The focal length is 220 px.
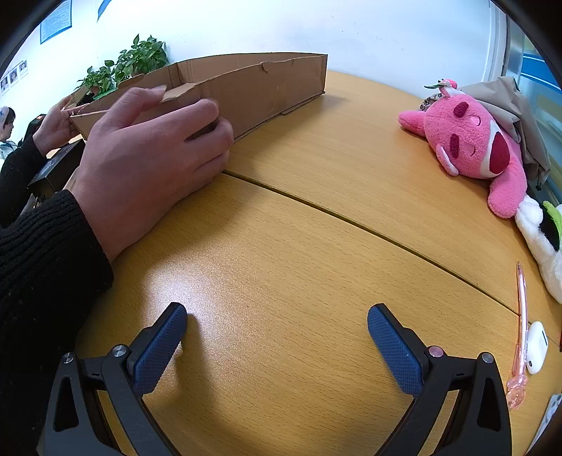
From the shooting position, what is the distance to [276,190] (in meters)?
0.178

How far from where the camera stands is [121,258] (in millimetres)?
137

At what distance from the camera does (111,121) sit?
0.315 feet

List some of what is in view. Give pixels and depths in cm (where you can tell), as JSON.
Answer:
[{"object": "pink plush", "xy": [471, 140]}, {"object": "cardboard box", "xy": [253, 88], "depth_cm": 18.8}]

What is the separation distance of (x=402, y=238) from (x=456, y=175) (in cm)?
17.4

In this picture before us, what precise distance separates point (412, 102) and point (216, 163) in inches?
25.07

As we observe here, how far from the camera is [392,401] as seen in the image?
3.22 inches

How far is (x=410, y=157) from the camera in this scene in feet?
0.736

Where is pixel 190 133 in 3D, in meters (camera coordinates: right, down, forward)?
(-0.061, -0.076, 0.128)

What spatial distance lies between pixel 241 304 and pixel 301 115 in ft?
0.924

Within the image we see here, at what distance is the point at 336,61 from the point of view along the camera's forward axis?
1.985 ft

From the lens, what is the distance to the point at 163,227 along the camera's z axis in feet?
0.507

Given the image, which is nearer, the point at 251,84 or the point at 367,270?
the point at 367,270

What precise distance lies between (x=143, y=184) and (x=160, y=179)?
13 millimetres

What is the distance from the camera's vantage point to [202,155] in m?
0.143

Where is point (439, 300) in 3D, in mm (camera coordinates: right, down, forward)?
(113, 41, 116)

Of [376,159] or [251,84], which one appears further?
[376,159]

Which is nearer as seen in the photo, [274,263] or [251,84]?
[274,263]
